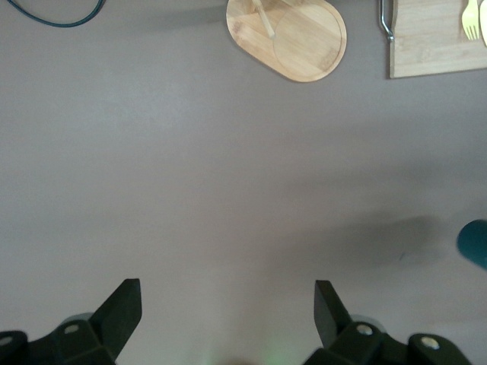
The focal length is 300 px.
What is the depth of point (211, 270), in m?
0.630
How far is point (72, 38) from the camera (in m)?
0.528
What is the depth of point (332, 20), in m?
0.505
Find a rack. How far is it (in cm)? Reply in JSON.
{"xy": [293, 36], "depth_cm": 51.2}
